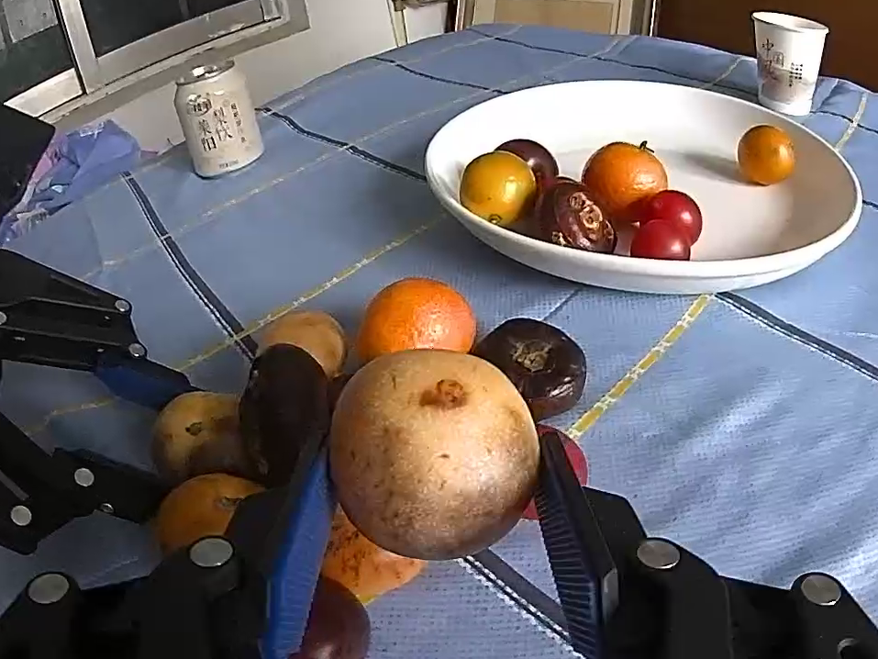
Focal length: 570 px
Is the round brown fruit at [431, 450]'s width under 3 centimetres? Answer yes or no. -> No
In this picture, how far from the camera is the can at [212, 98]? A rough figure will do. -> 41 centimetres
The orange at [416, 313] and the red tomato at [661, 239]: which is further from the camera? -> The red tomato
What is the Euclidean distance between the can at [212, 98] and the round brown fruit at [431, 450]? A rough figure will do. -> 41 centimetres
